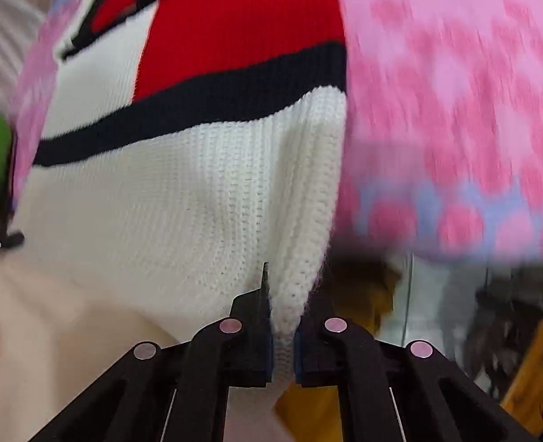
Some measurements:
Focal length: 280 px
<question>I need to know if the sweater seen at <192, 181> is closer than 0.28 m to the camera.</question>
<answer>yes</answer>
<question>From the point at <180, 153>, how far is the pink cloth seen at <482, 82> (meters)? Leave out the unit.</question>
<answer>0.237</answer>
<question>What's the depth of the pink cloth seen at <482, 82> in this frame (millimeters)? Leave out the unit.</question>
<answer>148</answer>
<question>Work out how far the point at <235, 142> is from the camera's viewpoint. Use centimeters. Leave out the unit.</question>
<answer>15.7</answer>
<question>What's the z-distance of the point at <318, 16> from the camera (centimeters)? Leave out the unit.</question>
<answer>17.0</answer>
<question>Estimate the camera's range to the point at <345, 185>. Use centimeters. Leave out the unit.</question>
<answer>18.4</answer>
